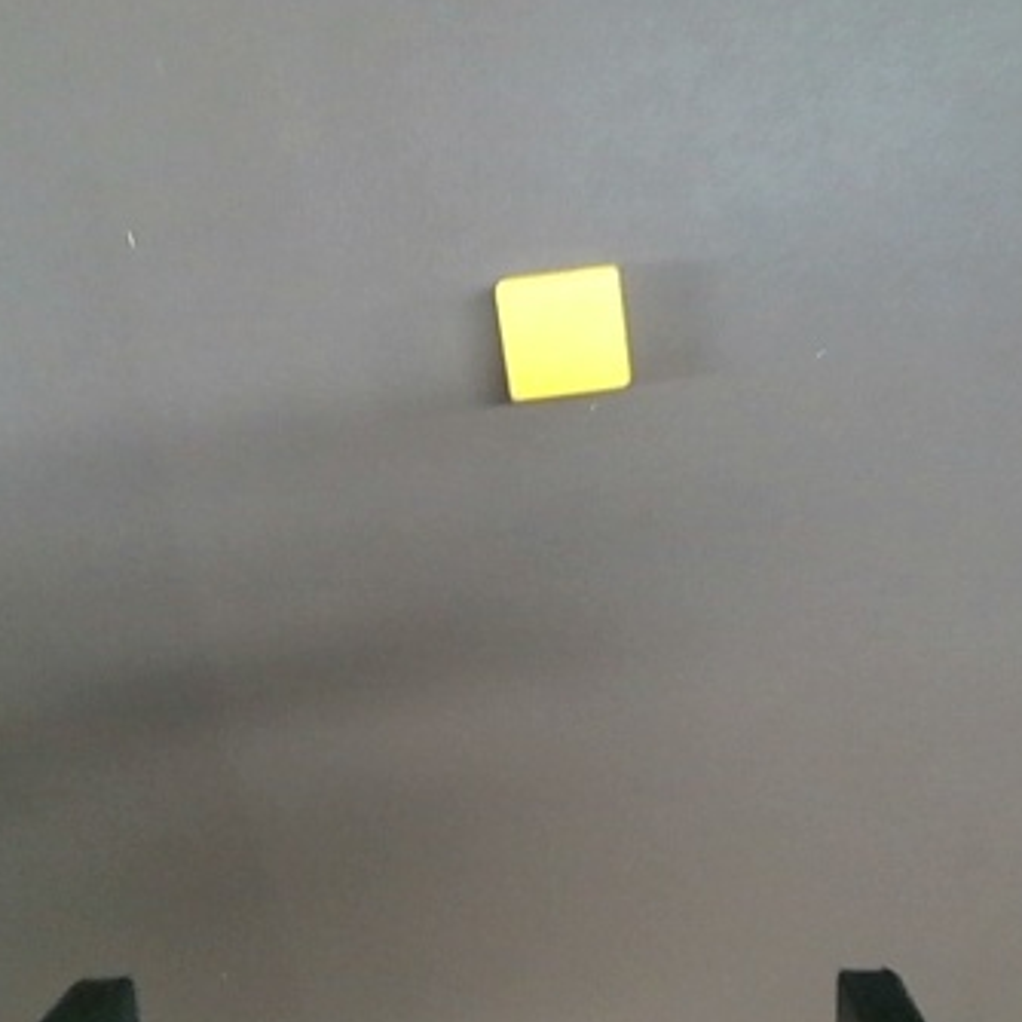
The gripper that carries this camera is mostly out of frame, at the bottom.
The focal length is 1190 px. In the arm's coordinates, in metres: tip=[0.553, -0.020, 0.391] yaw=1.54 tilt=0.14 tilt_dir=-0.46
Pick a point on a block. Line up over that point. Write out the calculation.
Block: at (564, 335)
Where the gripper would land: (586, 484)
Offset right in the image ~ -0.006 m
Offset up in the image ~ 0.070 m
Image right, in the arm's axes = (cos(yaw), sin(yaw)) = (cos(1.54), sin(1.54)) = (0.031, 1.000)
Image up, in the arm's axes = (-sin(yaw), cos(yaw)) = (-1.000, 0.031)
Move = offset right * image right + offset up * image up = -0.006 * (0.031, 1.000) + 0.070 * (-1.000, 0.031) = (-0.070, -0.004) m
Goal = tip + move = (0.553, -0.020) + (-0.070, -0.004) = (0.483, -0.024) m
Distance to move = sqrt((-0.070)**2 + (-0.004)**2) = 0.070 m
Lined up already (within 0.02 m)? 0.070 >= 0.02, so no
